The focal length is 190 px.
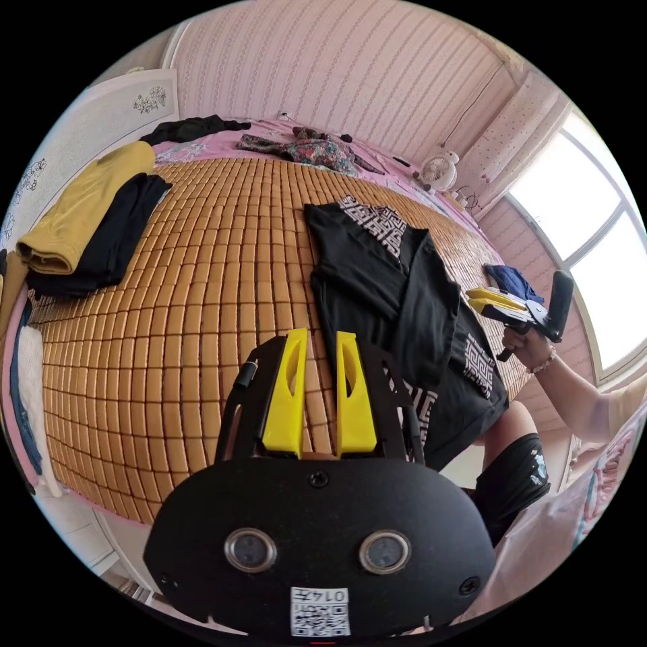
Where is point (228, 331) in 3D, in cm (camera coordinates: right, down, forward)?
(-12.6, 0.3, 22.1)

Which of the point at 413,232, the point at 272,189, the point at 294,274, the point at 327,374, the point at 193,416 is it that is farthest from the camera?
the point at 413,232

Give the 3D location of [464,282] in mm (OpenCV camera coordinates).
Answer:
(436, -148, 504)

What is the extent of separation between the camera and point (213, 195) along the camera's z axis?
12.46 inches

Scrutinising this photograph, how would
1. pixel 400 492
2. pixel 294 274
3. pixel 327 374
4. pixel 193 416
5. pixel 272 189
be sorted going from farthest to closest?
pixel 272 189 > pixel 294 274 > pixel 327 374 > pixel 193 416 > pixel 400 492

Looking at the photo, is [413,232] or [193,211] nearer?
[193,211]

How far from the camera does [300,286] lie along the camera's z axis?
0.28 m

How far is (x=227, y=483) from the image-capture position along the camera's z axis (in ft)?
0.13

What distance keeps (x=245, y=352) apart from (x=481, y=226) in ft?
7.12

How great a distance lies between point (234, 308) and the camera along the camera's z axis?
0.773ft

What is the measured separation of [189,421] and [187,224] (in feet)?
1.09

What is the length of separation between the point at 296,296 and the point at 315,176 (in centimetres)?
47.6

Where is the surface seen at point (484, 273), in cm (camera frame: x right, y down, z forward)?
(68.7, -24.3, 63.7)

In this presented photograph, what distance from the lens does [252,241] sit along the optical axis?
29.2cm

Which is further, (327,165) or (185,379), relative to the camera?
(327,165)

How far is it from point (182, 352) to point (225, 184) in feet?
1.37

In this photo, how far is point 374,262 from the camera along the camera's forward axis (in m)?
0.36

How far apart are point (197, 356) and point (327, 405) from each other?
170mm

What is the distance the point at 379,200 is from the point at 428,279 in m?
0.33

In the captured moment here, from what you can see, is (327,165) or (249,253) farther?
(327,165)

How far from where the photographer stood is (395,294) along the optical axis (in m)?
0.34

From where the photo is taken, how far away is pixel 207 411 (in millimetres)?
177

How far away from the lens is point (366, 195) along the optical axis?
0.52 m
